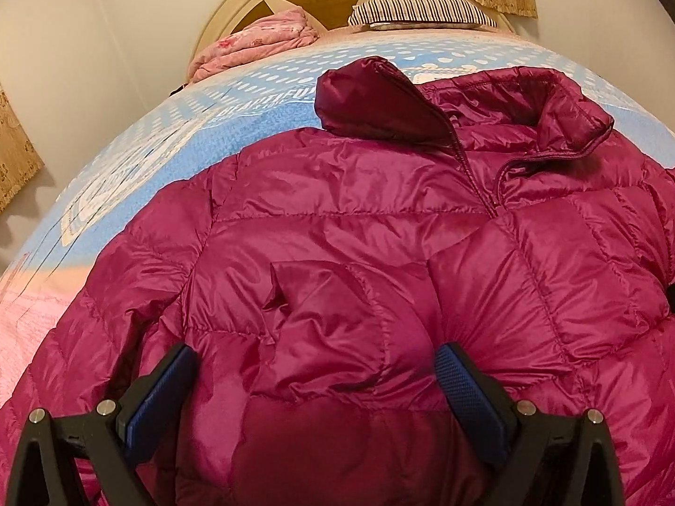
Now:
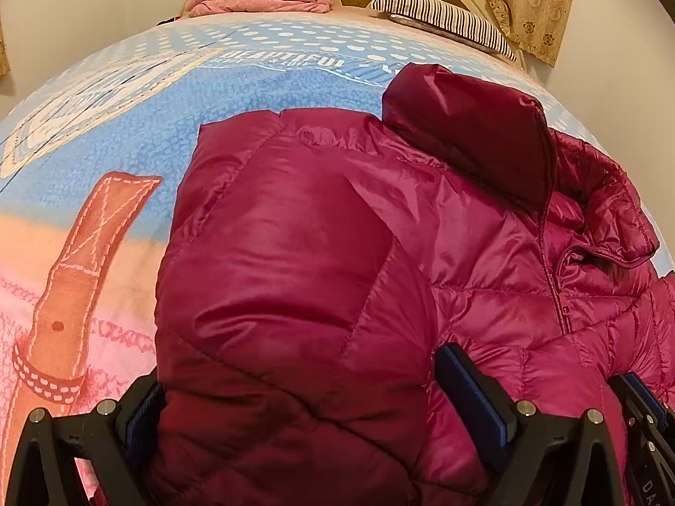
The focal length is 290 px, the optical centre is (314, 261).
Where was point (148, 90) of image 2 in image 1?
[164, 158]
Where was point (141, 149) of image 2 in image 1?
hidden
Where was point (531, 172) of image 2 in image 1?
[419, 113]
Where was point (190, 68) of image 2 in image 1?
[193, 132]
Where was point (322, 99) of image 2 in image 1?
[287, 127]
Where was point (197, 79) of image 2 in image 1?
[199, 140]
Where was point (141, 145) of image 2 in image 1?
hidden
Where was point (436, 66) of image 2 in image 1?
[329, 70]
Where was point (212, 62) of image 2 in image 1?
[210, 123]
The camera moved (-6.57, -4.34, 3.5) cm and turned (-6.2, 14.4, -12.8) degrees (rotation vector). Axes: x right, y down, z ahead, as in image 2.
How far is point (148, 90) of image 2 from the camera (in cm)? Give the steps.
Same point in image 1: (164, 158)
Lens distortion: too large to triangulate
Estimated depth ≈ 23.4 cm
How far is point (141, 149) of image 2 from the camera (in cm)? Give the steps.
Same point in image 1: hidden, so can't triangulate
Estimated depth ≈ 16.7 cm
